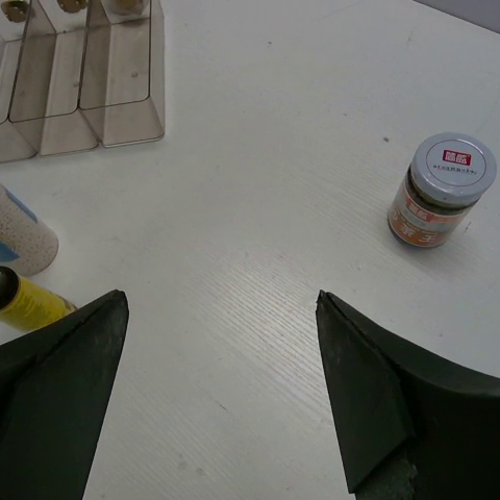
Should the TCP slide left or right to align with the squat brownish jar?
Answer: right
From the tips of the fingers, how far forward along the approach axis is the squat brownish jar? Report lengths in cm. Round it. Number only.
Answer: 17
